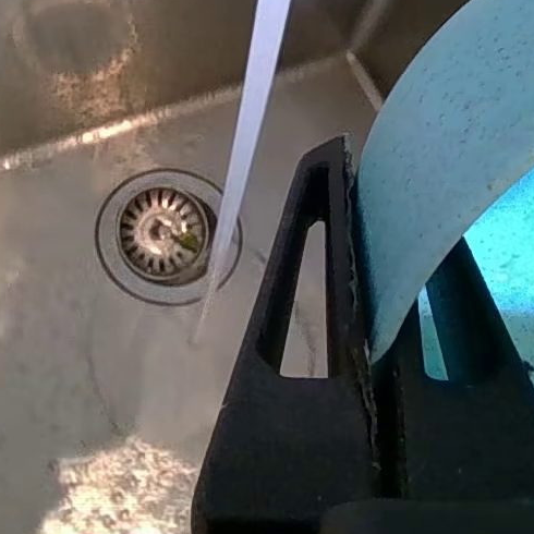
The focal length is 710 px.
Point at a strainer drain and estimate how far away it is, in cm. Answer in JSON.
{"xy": [156, 223], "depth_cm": 55.2}
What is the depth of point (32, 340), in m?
0.49
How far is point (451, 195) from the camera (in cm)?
8.9
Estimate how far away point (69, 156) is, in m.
0.55
